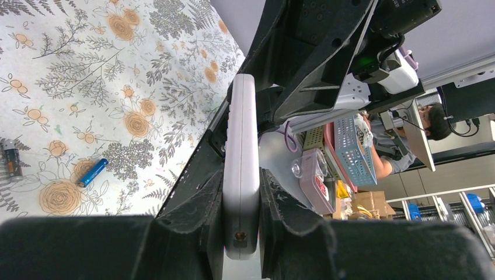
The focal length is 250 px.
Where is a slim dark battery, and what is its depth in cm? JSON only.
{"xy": [16, 170], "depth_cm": 24.5}
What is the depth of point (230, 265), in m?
0.462
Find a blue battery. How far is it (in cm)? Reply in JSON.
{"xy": [98, 167], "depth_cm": 31.1}
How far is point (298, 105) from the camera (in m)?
0.217
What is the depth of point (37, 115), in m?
0.282
